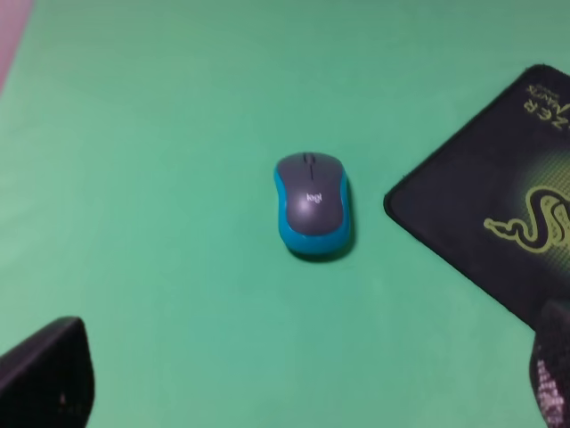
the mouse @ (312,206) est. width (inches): 2.2
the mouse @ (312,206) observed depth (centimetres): 40.3
